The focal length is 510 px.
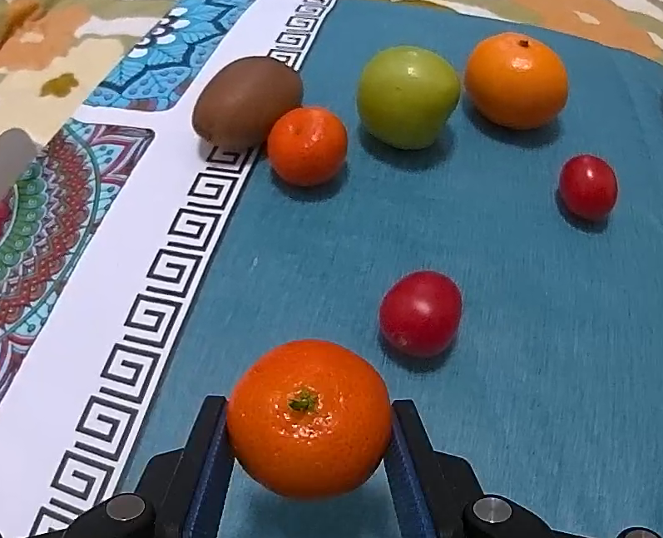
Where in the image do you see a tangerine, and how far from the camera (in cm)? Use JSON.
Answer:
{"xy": [307, 417], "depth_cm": 9.7}

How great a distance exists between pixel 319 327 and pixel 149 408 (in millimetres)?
74

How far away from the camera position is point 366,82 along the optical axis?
0.238 m

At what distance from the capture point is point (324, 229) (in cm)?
23.1

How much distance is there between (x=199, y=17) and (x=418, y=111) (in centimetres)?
22.0

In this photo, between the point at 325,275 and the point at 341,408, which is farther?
the point at 325,275

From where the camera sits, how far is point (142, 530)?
2.69 inches

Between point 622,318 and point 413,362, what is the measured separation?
101 millimetres

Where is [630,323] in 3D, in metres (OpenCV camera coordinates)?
(0.136, 0.024, 0.202)

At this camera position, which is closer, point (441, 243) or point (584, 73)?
point (441, 243)

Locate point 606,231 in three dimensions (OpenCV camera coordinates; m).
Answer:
(0.139, -0.020, 0.233)

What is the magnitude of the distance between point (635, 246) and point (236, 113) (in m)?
0.211

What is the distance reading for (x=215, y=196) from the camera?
0.796 feet

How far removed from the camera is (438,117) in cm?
23.7

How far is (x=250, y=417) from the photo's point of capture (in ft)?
0.326

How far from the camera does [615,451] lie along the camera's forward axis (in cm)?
16.9

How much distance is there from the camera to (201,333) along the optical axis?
0.200 metres

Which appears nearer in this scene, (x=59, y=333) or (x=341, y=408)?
(x=341, y=408)
